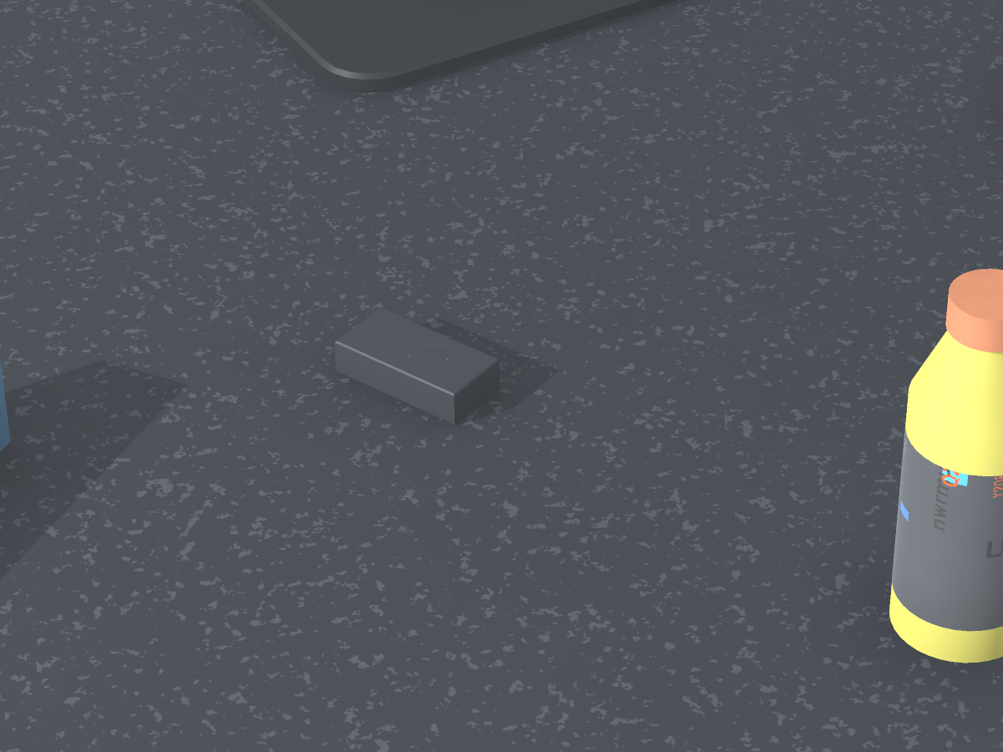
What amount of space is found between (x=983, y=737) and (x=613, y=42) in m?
0.481

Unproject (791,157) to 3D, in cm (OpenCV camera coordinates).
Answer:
(12.7, -9.6, 138.5)

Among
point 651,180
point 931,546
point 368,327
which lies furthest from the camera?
point 651,180

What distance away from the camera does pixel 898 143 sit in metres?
1.394

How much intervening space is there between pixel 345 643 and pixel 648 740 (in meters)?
0.118

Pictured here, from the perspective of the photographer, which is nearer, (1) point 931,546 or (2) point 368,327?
(1) point 931,546

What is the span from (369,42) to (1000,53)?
11.41 inches

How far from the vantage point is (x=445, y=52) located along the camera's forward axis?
1.439 meters

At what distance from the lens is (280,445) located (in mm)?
1223

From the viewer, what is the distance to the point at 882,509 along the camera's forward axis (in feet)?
3.902

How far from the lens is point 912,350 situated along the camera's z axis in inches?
50.00

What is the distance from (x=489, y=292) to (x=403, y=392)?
0.271 ft

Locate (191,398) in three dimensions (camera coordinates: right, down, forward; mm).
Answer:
(-122, 9, 1248)

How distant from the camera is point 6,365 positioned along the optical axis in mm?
1266

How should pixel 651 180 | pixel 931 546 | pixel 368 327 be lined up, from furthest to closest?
pixel 651 180 > pixel 368 327 > pixel 931 546

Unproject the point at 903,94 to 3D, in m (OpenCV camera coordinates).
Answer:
(0.181, -0.127, 1.426)

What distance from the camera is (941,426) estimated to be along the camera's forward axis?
1.066 metres

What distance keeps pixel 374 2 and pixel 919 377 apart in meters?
0.478

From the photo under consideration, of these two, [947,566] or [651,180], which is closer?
[947,566]

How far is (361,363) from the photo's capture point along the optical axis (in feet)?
4.096

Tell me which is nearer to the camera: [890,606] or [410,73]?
[890,606]

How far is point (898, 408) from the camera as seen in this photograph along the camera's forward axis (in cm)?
123.9

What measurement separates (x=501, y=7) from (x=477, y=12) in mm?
12
